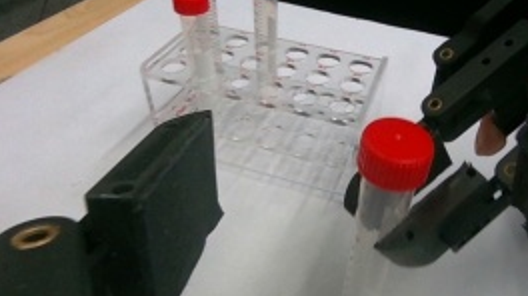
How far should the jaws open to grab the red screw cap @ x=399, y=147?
2.0 cm
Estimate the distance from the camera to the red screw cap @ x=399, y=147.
12.1 cm
